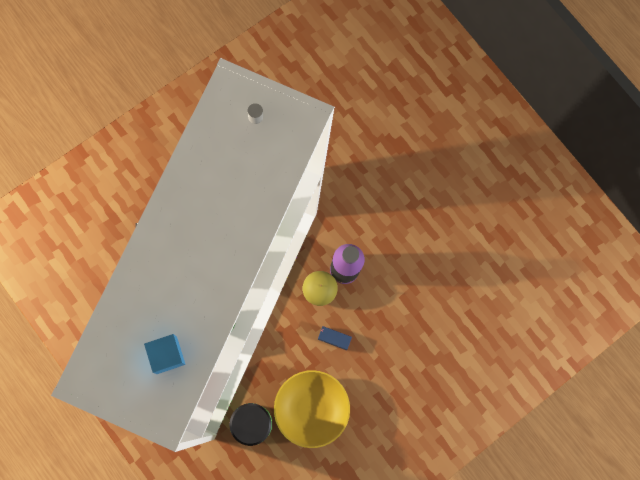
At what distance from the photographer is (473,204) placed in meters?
1.692

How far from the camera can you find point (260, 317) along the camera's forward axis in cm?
161.5

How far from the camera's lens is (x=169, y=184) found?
106.9 cm

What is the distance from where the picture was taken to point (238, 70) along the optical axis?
1105mm

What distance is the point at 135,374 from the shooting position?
3.340ft

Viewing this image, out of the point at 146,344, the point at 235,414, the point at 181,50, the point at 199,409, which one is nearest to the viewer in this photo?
the point at 146,344

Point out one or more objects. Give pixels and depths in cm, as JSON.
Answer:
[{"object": "can", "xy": [250, 424], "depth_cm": 147.6}, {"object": "bowl", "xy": [312, 409], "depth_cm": 159.0}]

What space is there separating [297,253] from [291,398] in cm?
28.0

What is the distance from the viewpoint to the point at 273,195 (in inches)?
42.21

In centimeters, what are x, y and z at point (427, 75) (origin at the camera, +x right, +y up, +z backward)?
(22.4, 34.3, -174.6)

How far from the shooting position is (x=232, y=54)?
173.7cm

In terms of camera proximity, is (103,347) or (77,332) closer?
(103,347)

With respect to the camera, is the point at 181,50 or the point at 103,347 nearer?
the point at 103,347

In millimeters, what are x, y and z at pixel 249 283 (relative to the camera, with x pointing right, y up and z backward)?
(-88, -54, -1047)

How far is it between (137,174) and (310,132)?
0.681m

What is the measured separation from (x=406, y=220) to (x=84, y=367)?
0.829m

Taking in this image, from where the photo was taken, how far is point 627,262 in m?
1.681

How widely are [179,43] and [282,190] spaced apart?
164.8 centimetres
